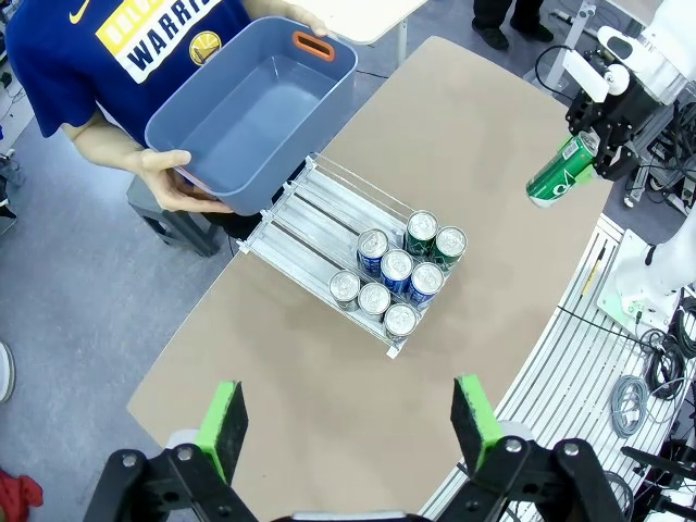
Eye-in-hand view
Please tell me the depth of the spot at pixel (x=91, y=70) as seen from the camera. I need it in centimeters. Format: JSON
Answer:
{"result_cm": 45.4}
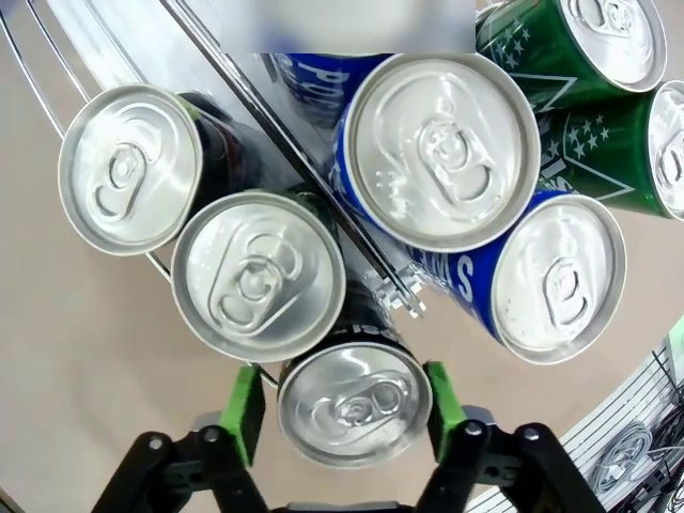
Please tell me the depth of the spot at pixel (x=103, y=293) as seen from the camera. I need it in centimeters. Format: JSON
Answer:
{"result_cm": 23.3}
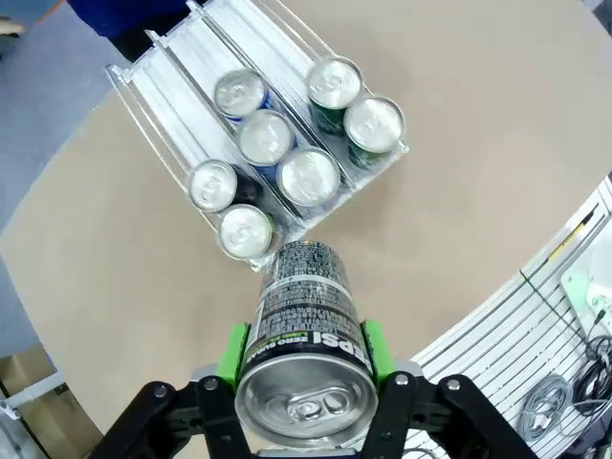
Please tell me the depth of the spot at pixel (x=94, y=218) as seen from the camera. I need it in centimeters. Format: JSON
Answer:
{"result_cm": 46.9}
